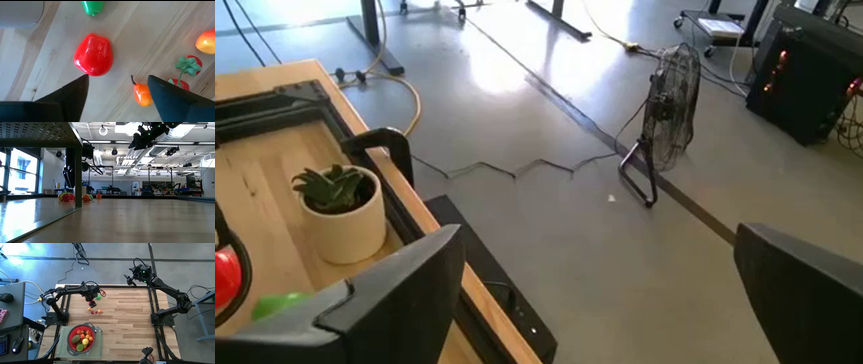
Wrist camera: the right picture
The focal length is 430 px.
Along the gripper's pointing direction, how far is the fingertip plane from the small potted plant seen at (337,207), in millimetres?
Something like 286 mm.
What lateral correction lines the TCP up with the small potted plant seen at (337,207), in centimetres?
23.7 cm to the left, approximately.
